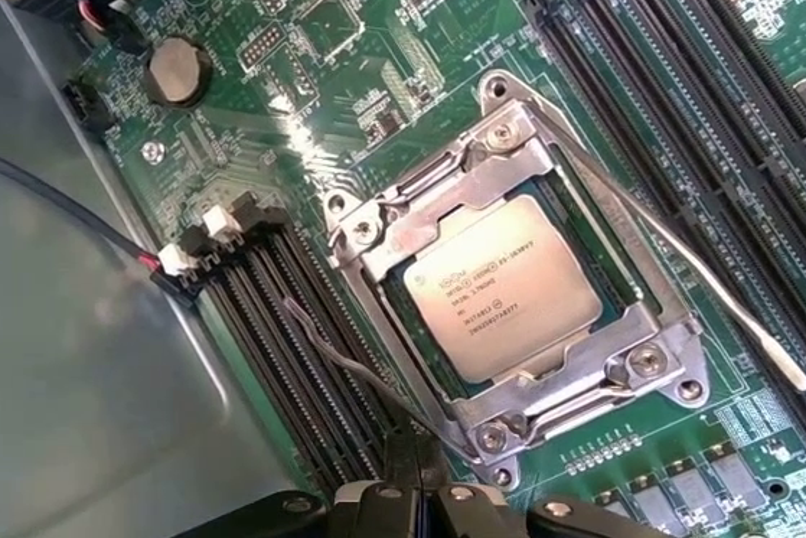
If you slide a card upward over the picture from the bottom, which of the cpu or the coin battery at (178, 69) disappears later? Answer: The coin battery
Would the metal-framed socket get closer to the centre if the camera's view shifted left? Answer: No
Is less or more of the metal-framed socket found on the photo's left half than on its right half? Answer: Less
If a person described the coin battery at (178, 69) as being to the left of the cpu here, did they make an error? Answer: No
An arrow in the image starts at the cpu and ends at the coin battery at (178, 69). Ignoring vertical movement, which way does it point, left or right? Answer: Left
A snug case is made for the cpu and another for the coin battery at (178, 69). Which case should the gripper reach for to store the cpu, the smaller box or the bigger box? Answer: The bigger box
